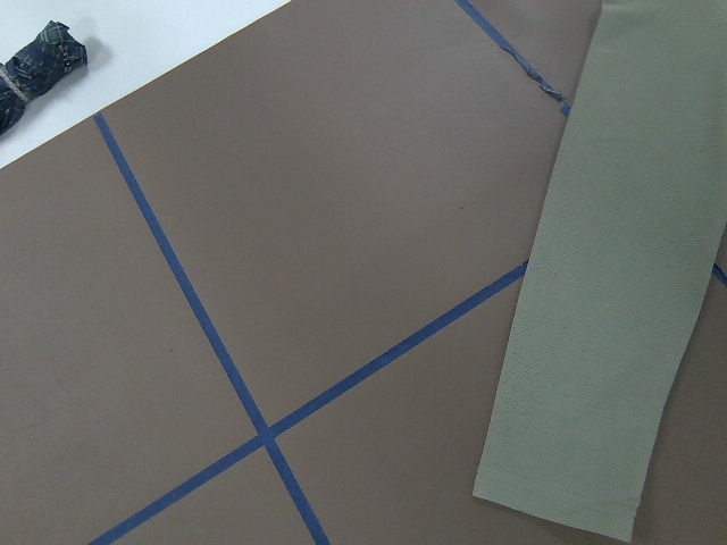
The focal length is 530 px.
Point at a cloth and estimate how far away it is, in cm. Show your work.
Position in the image: (53, 53)
Endpoints: (13, 56), (44, 92)
Size in the image = √((44 − 13)² + (92 − 56)²) = 48 px
Real size ≈ 6.1 cm
Depth = focal length × real size ÷ size in the image = 530 × 6.1 ÷ 48 = 67.4 cm
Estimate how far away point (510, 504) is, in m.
0.409
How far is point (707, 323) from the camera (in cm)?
43.6
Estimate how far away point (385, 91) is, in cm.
54.3
